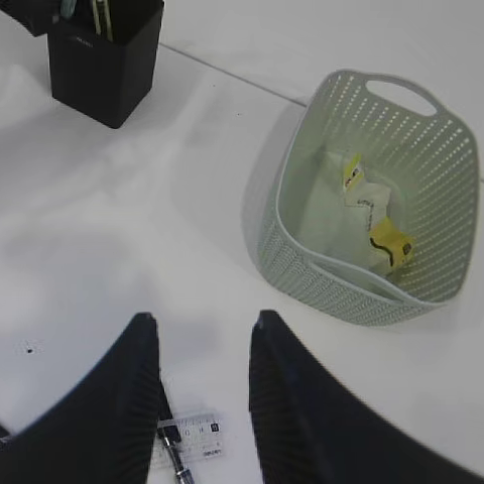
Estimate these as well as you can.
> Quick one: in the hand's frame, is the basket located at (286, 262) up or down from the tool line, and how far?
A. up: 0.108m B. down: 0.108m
B.
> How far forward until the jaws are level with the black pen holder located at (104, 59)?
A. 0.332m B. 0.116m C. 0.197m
A.
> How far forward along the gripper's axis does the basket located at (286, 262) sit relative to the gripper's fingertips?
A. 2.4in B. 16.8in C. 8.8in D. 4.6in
C.
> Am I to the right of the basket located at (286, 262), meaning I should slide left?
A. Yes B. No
B.
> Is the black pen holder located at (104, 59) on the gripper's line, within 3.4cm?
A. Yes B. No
B.
